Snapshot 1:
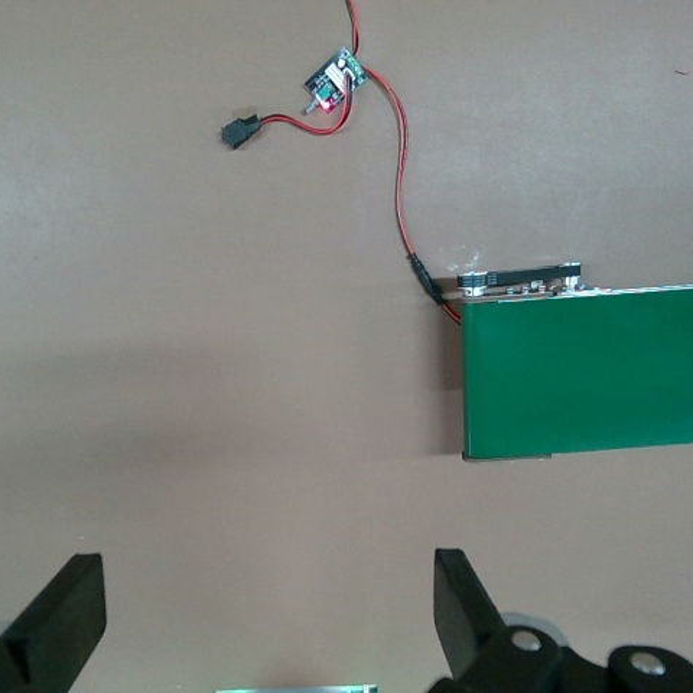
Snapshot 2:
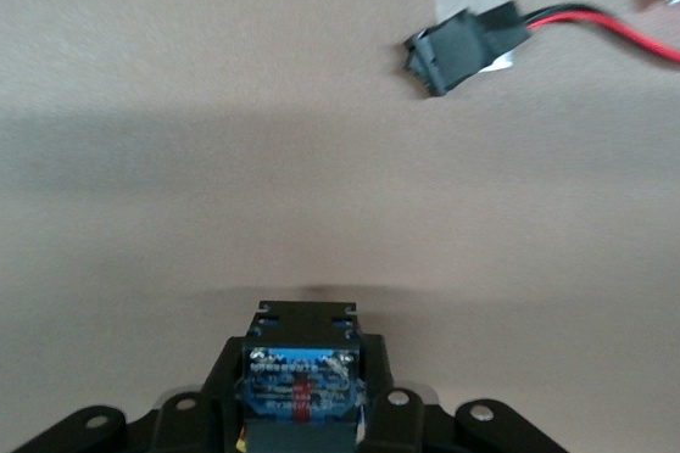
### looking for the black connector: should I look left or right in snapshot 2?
Right

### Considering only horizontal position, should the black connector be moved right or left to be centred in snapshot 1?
Right

